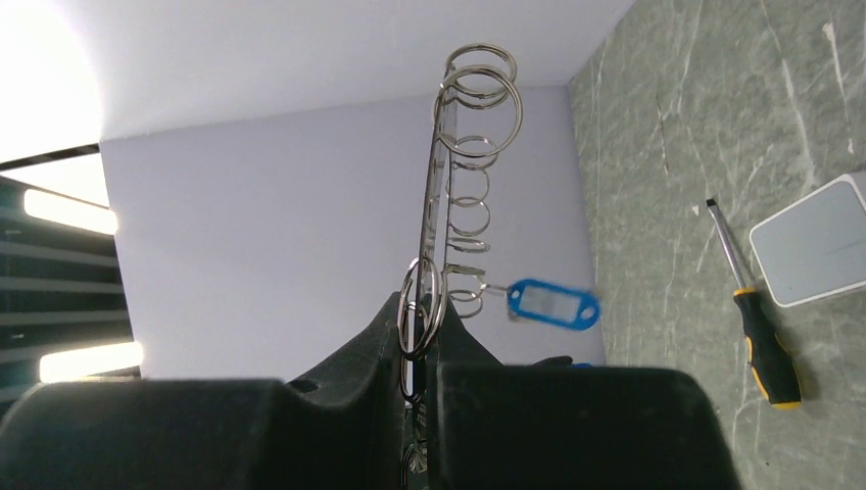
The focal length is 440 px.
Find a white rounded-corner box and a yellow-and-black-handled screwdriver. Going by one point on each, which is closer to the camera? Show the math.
White rounded-corner box: pixel (807, 240), depth ≈ 31.9 cm
Yellow-and-black-handled screwdriver: pixel (771, 361), depth ≈ 36.9 cm
Comparison: 31.9 < 36.9
Closer: white rounded-corner box
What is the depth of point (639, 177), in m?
0.59
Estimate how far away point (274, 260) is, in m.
0.81
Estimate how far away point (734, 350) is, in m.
0.45
